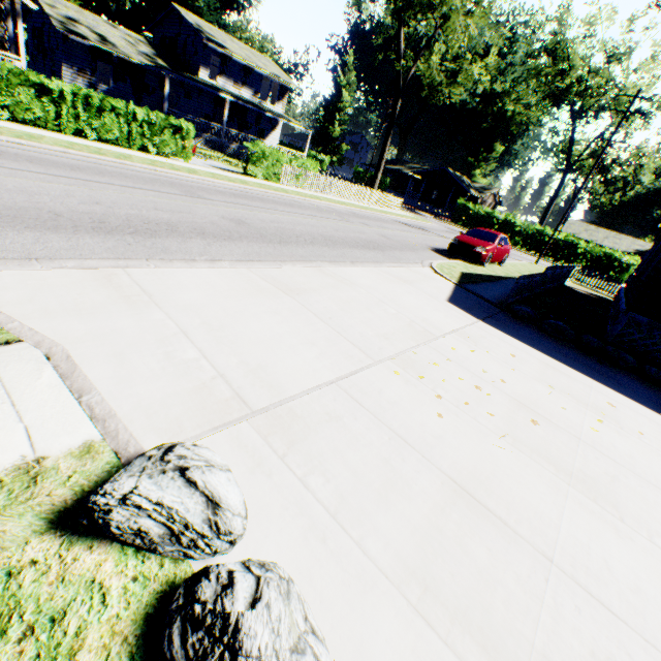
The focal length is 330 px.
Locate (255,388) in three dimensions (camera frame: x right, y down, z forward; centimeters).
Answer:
(-78, 60, 343)

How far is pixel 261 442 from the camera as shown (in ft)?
9.37

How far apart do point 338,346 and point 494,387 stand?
2555 millimetres

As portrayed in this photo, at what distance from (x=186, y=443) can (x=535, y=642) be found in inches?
103

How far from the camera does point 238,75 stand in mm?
32156

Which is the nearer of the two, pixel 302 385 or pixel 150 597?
pixel 150 597

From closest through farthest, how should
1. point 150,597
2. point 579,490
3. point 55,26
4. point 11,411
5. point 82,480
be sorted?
point 150,597 < point 82,480 < point 11,411 < point 579,490 < point 55,26

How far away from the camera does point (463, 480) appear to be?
10.5 ft

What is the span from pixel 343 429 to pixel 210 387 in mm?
1375

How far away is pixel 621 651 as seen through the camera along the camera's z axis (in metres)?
2.24

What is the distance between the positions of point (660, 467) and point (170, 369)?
6431mm

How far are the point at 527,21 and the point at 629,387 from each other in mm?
79171

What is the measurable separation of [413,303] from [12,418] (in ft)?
22.4

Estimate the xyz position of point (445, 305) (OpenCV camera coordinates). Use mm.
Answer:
(2891, -635, 8297)

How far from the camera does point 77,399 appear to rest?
2.57m

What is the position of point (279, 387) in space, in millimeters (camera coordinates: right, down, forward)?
(-551, 618, 3562)

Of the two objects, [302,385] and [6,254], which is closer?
[302,385]

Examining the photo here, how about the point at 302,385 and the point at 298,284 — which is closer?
the point at 302,385

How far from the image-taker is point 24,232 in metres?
4.87

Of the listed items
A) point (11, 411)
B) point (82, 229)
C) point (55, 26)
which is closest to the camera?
point (11, 411)

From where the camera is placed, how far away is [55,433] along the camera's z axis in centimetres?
228

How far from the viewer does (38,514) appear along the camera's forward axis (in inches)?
74.1

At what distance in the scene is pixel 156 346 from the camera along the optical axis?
3473mm
